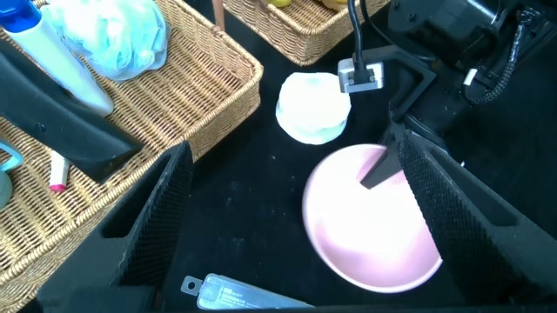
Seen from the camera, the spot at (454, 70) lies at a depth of 243 mm.
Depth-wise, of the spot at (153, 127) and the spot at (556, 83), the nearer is the spot at (153, 127).
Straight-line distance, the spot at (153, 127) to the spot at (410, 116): 299 mm.
